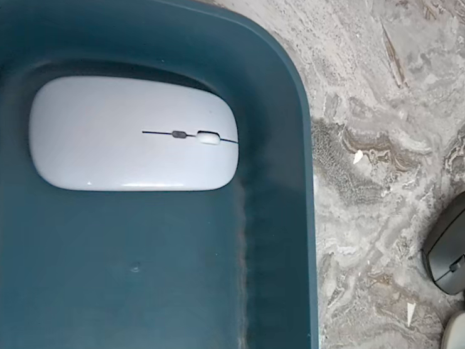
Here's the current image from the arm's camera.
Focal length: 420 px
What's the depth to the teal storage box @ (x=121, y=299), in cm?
23.7 centimeters

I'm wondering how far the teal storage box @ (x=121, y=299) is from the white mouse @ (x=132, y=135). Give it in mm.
87 millimeters

